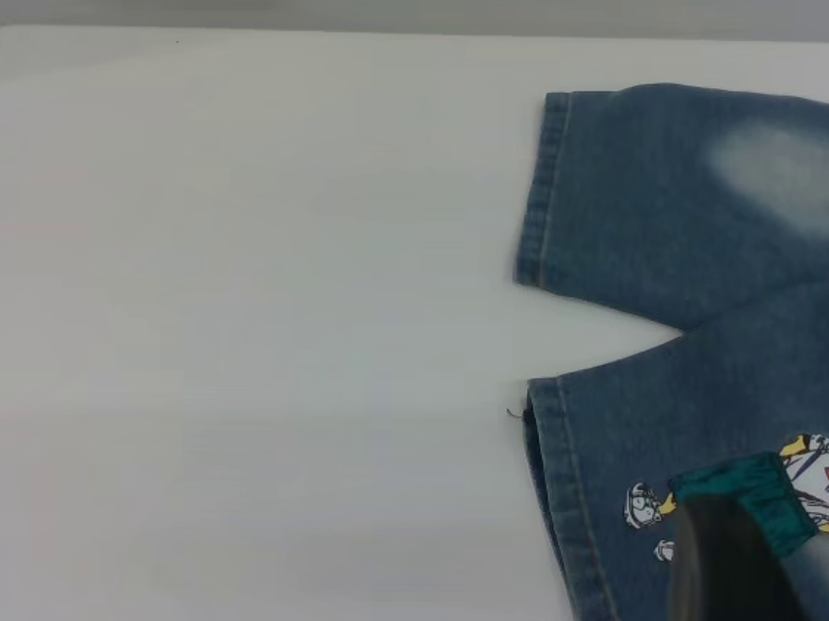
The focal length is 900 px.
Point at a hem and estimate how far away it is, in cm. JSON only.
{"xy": [555, 468], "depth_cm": 47.9}
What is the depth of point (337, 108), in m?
0.657
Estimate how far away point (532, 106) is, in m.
0.671
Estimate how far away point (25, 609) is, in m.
0.431
